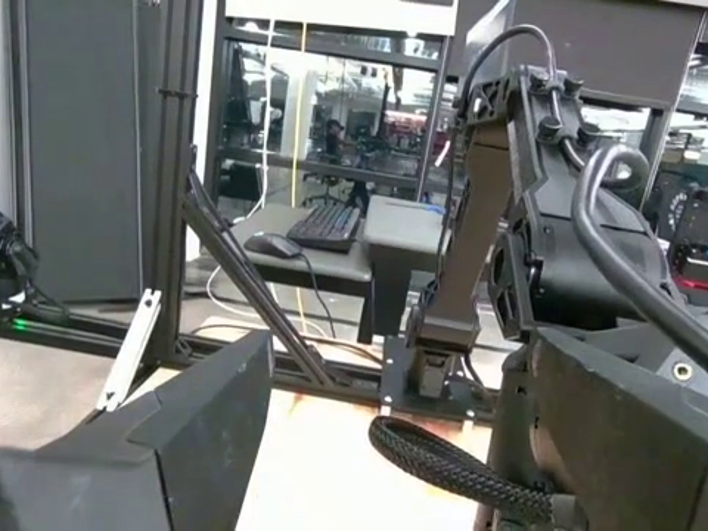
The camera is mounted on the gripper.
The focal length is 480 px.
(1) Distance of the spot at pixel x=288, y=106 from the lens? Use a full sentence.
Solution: The depth of the spot at pixel x=288, y=106 is 11.6 ft.
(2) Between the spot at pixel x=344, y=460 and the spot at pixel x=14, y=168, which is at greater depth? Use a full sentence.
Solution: Looking at the spot at pixel x=344, y=460 and the spot at pixel x=14, y=168, the one further back is the spot at pixel x=14, y=168.
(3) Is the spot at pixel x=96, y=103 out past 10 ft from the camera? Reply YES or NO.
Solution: NO
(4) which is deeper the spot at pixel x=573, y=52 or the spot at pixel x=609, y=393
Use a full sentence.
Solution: In this photo, of the spot at pixel x=573, y=52 and the spot at pixel x=609, y=393, the more distant one is the spot at pixel x=573, y=52.
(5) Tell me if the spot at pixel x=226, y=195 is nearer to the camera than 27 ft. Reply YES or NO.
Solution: YES
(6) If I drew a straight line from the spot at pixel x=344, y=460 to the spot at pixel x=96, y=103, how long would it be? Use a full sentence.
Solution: The actual distance between the spot at pixel x=344, y=460 and the spot at pixel x=96, y=103 is close to 7.5 ft.
